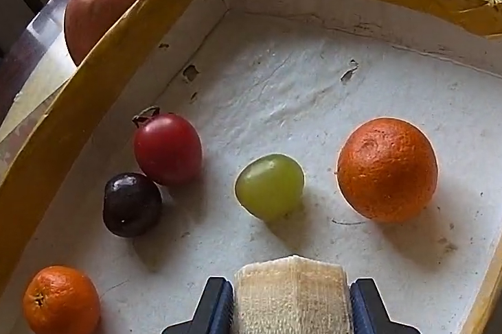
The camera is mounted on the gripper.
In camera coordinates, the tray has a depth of 0.21 metres.
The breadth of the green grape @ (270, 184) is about 0.03 metres.
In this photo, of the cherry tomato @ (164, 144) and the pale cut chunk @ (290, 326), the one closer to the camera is the pale cut chunk.
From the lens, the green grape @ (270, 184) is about 0.16 metres away.
